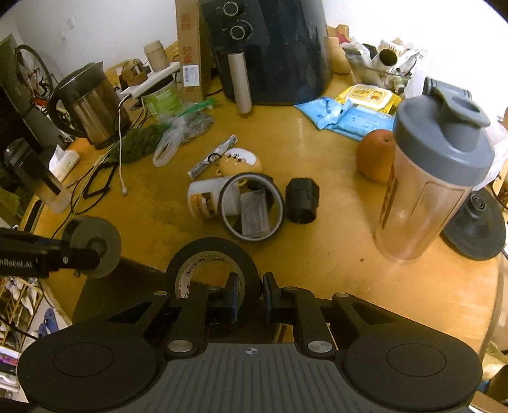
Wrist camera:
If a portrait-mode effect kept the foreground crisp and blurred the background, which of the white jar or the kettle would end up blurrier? The kettle.
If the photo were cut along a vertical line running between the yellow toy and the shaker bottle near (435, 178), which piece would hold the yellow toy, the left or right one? Left.
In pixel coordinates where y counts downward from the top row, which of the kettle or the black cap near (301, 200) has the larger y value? The black cap.
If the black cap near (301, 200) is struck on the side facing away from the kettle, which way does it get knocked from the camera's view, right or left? Left.
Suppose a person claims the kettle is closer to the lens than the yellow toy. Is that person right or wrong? Wrong.
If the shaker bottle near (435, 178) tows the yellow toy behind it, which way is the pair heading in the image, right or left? Right.
